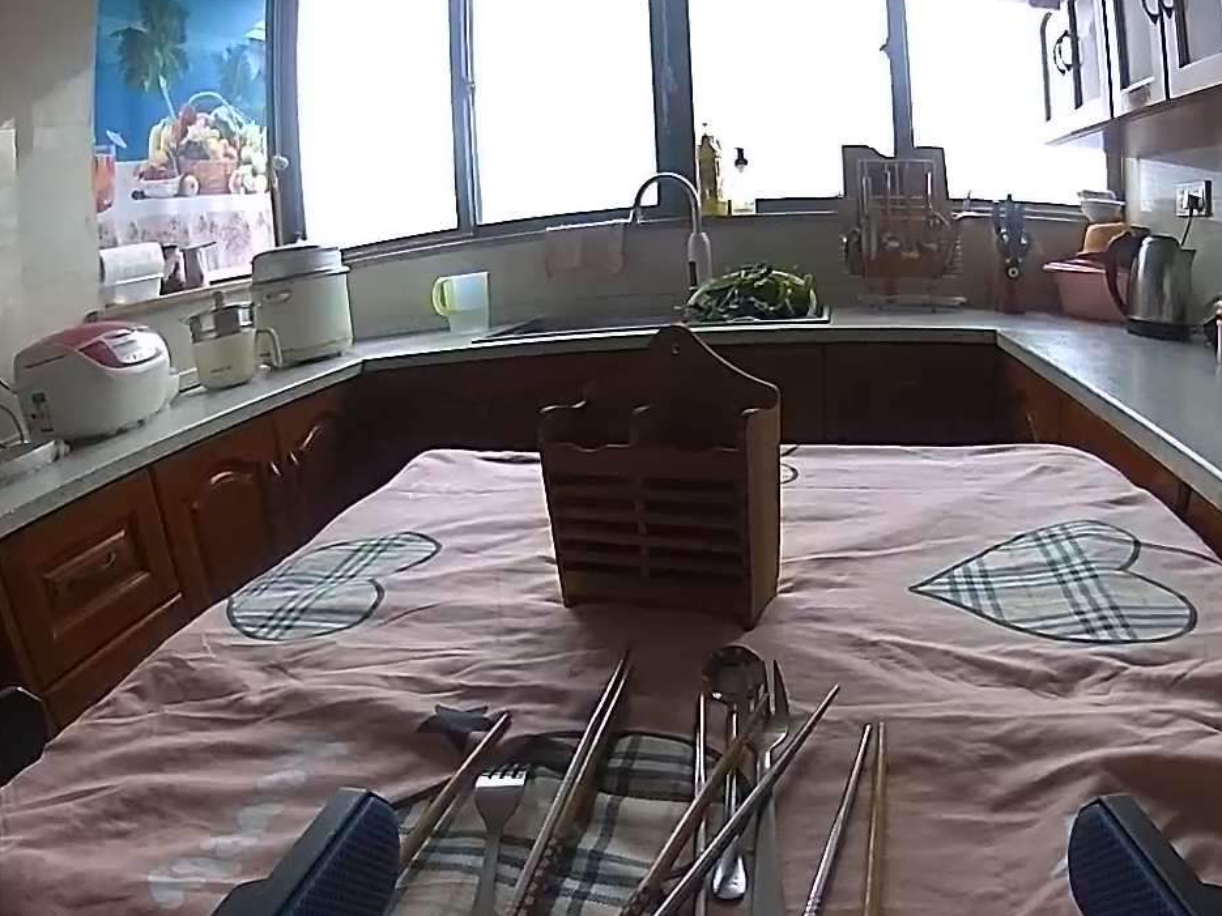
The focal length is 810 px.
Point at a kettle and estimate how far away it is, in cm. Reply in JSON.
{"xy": [1152, 301], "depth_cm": 147.3}
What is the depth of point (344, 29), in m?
2.053
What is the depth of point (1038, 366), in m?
1.212
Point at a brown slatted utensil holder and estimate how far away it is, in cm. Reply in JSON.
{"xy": [664, 465], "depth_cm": 49.6}
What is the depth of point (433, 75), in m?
2.114
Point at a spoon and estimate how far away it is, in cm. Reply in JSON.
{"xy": [737, 678], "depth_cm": 43.7}
